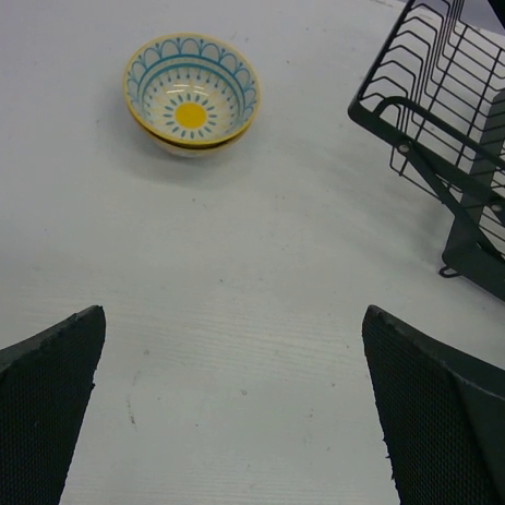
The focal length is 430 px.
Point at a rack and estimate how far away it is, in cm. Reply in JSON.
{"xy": [483, 113], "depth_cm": 54.7}
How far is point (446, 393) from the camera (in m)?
0.087
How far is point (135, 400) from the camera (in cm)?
35.1
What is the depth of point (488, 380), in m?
0.081
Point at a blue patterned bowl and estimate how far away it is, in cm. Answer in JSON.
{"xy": [191, 86], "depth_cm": 42.8}
